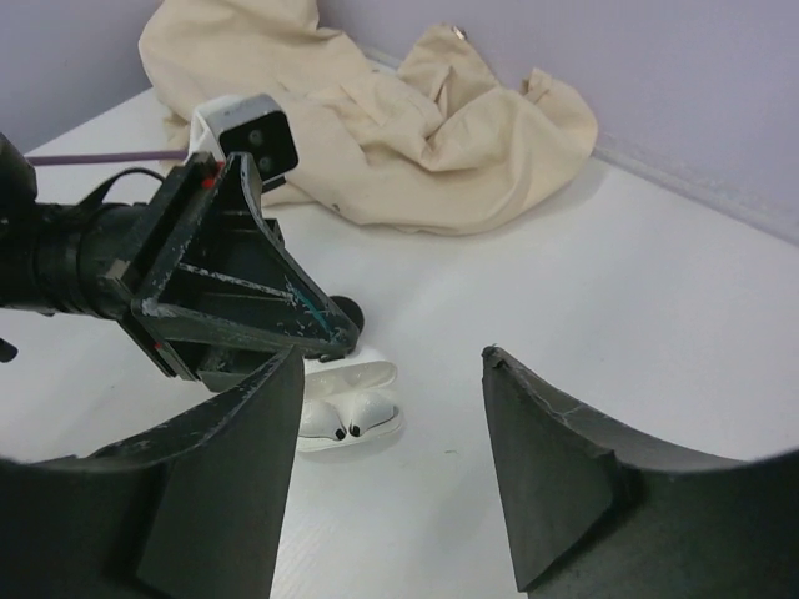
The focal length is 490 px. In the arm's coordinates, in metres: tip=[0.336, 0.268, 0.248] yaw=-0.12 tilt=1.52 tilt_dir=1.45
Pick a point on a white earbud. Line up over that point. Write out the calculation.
White earbud: pixel (320, 421)
Going straight down, the gripper lands at: (393, 426)
Gap right in the image ≈ -0.028 m
Gap up in the image ≈ -0.002 m
Image right, in the arm's axes = (cos(yaw), sin(yaw)) = (cos(-0.12), sin(-0.12)) = (0.993, -0.120)
Image up, in the arm's axes = (-sin(yaw), cos(yaw)) = (0.120, 0.993)
Move = gap right · image right + gap up · image up = -0.028 · (0.993, -0.120) + (-0.002) · (0.120, 0.993) = (-0.028, 0.001) m
Goal = tip + move = (0.336, 0.268) + (-0.028, 0.001) = (0.308, 0.269) m
Distance to move = √((-0.028)² + 0.001²) = 0.028 m
Lined up before moving (within 0.02 m)? 0.028 ≥ 0.02, so no
